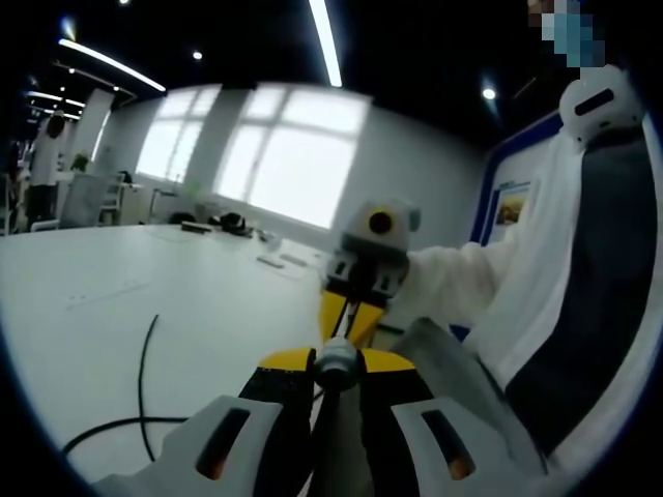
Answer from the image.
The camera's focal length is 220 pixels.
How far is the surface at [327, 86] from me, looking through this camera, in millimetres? The surface at [327, 86] sits about 2231 millimetres away.
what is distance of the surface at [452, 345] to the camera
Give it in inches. It's about 9.9 inches away.
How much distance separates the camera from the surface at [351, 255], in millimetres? Roughly 247 millimetres.
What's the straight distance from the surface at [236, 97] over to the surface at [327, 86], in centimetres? ~131.2 centimetres
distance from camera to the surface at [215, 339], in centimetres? It's 40.9 centimetres away.
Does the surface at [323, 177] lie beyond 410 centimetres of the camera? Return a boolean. false
